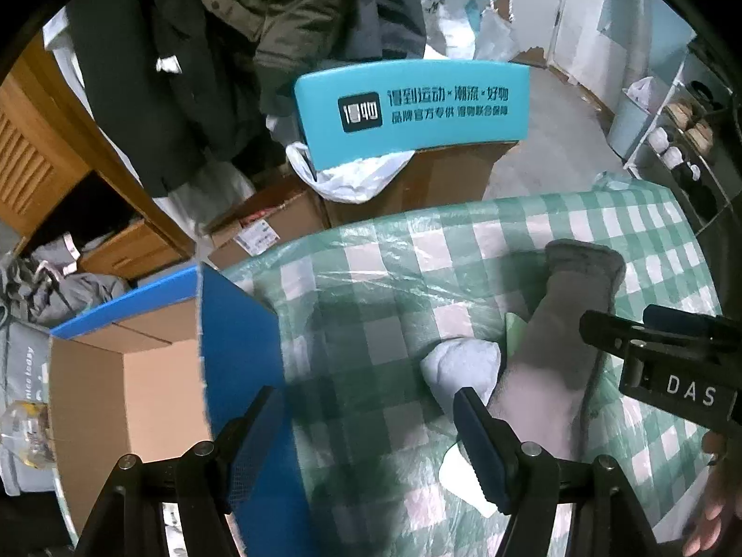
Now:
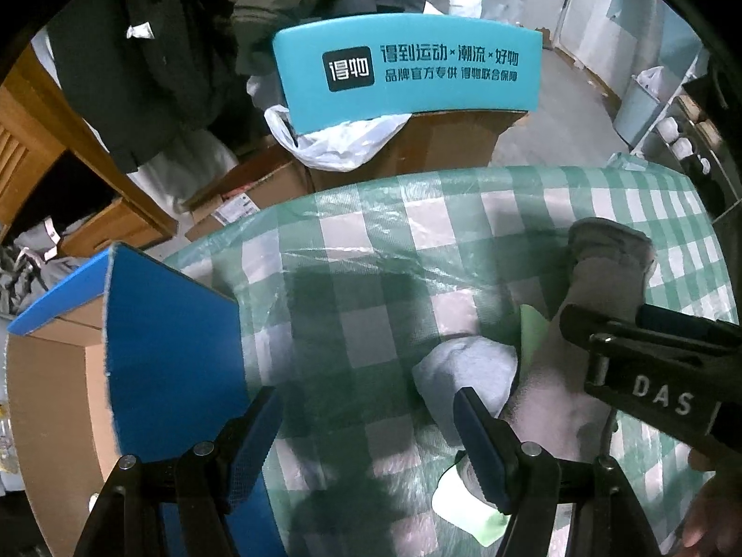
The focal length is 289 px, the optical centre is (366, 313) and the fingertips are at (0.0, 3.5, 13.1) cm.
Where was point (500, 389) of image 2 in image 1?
[487, 375]
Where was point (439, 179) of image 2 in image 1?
[438, 214]
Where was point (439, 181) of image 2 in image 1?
[438, 215]
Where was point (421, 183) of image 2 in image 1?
[424, 218]
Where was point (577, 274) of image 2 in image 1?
[549, 285]
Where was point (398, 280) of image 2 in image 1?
[407, 296]
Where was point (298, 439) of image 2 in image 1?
[330, 421]
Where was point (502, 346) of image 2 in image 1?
[488, 343]
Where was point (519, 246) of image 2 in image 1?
[505, 265]
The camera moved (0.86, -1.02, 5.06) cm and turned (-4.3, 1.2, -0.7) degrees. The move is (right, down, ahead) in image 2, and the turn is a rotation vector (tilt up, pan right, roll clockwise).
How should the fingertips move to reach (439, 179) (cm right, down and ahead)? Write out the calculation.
In image 1: (438, 214)
Lens distortion: too large to triangulate
Estimated depth ~ 19.2 cm
Right of the camera ~ 5.4 cm
Down from the camera ~ -9.9 cm
Offset = (right, down, depth) - fingertips = (5.4, -9.9, 19.2) - (0.0, 3.5, 13.1) = (5.4, -13.4, 6.1) cm
Would closing now pinch that exact spot? no
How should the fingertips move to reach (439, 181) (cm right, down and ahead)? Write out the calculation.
In image 1: (438, 215)
Lens distortion: too large to triangulate
Estimated depth ~ 19.2 cm
Right of the camera ~ 5.4 cm
Down from the camera ~ -9.8 cm
Offset = (right, down, depth) - fingertips = (5.4, -9.8, 19.2) - (0.0, 3.5, 13.1) = (5.4, -13.3, 6.1) cm
Would closing now pinch that exact spot? no
